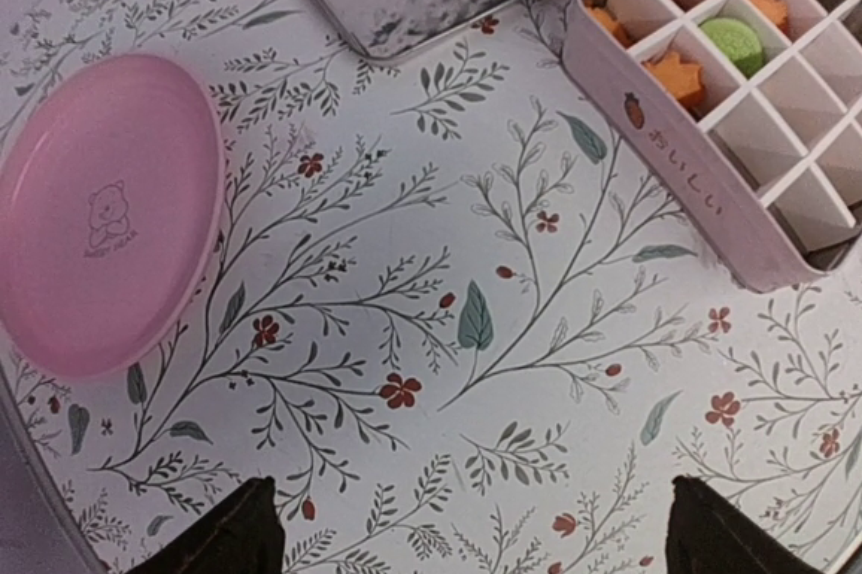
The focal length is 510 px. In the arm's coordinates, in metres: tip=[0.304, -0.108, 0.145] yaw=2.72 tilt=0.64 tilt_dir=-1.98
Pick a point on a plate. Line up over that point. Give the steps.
Plate: pixel (114, 170)
Where the gripper would land: (478, 421)
Error right in the picture ≈ -0.222 m
Error up in the picture ≈ 0.134 m
Picture right, in the arm's axes = (cos(yaw), sin(yaw)) = (cos(2.72), sin(2.72)) = (-0.912, 0.409)
Picture up, in the arm's axes = (-sin(yaw), cos(yaw)) = (-0.409, -0.912)
Move = error right × picture right + error up × picture up = -0.222 × (-0.912, 0.409) + 0.134 × (-0.409, -0.912) = (0.148, -0.213) m
New position = tip + move = (0.304, -0.108) + (0.148, -0.213) = (0.452, -0.321) m
Length of the move = √(0.148² + (-0.213)²) = 0.259 m
Already lined up (within 0.02 m)? 0.259 ≥ 0.02, so no
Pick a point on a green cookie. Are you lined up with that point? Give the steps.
Green cookie: pixel (737, 41)
Where the gripper would land: (478, 421)
Error right in the picture ≈ 0.137 m
Error up in the picture ≈ 0.185 m
Picture right, in the arm's axes = (cos(yaw), sin(yaw)) = (cos(2.72), sin(2.72)) = (-0.912, 0.409)
Picture up, in the arm's axes = (-sin(yaw), cos(yaw)) = (-0.409, -0.912)
Move = error right × picture right + error up × picture up = 0.137 × (-0.912, 0.409) + 0.185 × (-0.409, -0.912) = (-0.201, -0.113) m
New position = tip + move = (0.304, -0.108) + (-0.201, -0.113) = (0.103, -0.221) m
Length of the move = √((-0.201)² + (-0.113)²) = 0.231 m
Lined up (within 0.02 m)? 0.231 ≥ 0.02, so no
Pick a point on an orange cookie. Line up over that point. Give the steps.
Orange cookie: pixel (677, 75)
Where the gripper would land: (478, 421)
Error right in the picture ≈ 0.098 m
Error up in the picture ≈ 0.160 m
Picture right, in the arm's axes = (cos(yaw), sin(yaw)) = (cos(2.72), sin(2.72)) = (-0.912, 0.409)
Picture up, in the arm's axes = (-sin(yaw), cos(yaw)) = (-0.409, -0.912)
Move = error right × picture right + error up × picture up = 0.098 × (-0.912, 0.409) + 0.160 × (-0.409, -0.912) = (-0.155, -0.106) m
New position = tip + move = (0.304, -0.108) + (-0.155, -0.106) = (0.149, -0.214) m
Length of the move = √((-0.155)² + (-0.106)²) = 0.188 m
Already lined up (within 0.02 m)? 0.188 ≥ 0.02, so no
